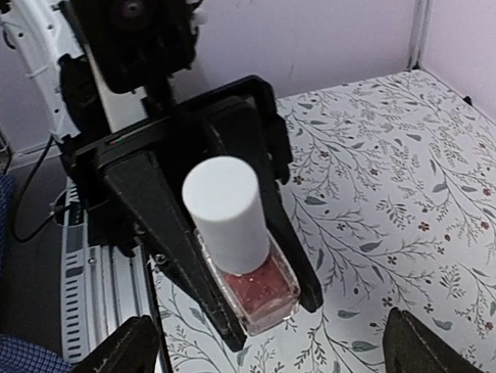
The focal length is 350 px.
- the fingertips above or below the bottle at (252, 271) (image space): below
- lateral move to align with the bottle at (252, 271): 0.4 cm to the left
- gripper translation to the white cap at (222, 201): 0.9 cm to the left, 5.1 cm up, 0.6 cm back
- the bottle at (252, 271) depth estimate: 8.8 cm
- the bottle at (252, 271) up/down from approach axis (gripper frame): 2.2 cm up
